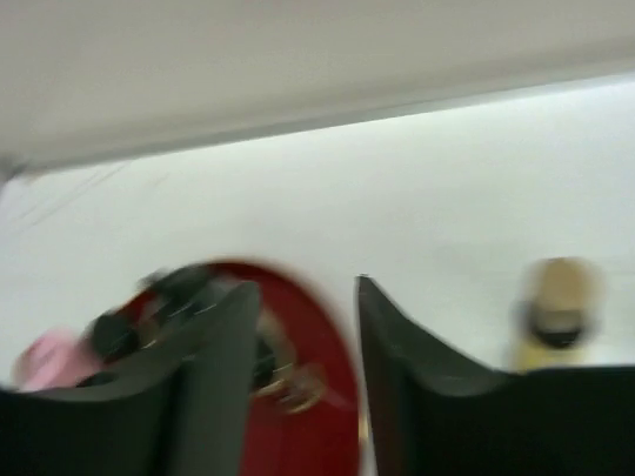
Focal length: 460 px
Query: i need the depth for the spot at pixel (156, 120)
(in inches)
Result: The depth is 24.8 in.
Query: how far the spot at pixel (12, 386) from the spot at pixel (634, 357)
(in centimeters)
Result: Best guess: 58.8 cm.
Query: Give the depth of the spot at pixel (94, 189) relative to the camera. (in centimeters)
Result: 62.7 cm or so.
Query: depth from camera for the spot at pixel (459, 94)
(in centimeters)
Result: Looks like 48.7 cm.
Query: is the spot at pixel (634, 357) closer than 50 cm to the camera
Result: Yep
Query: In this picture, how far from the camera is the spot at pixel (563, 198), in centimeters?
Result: Approximately 39.0 cm.
